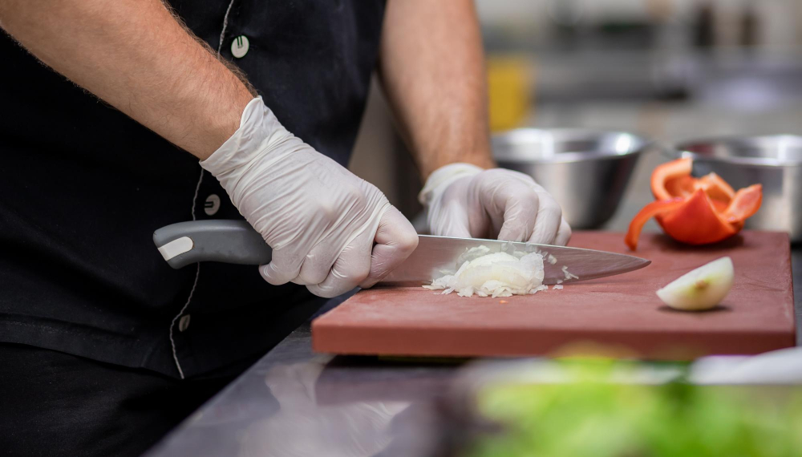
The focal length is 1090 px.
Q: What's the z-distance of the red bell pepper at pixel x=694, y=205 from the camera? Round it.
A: About 79 centimetres
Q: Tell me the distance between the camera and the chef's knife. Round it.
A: About 73 centimetres
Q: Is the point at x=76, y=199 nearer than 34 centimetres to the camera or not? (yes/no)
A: No
